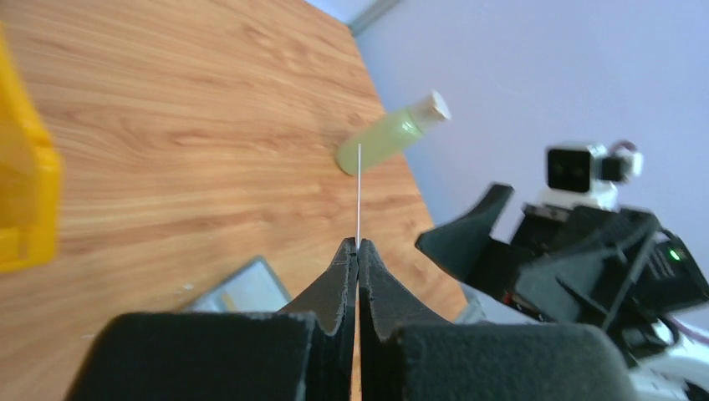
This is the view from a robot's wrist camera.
please estimate depth for the point at column 233, row 67
48 cm
the point at column 327, row 79 vs the point at column 271, row 161, which is further away
The point at column 327, row 79
From the camera's point of view, is the point at column 301, row 268 more than 59 cm away? Return a boolean.
False
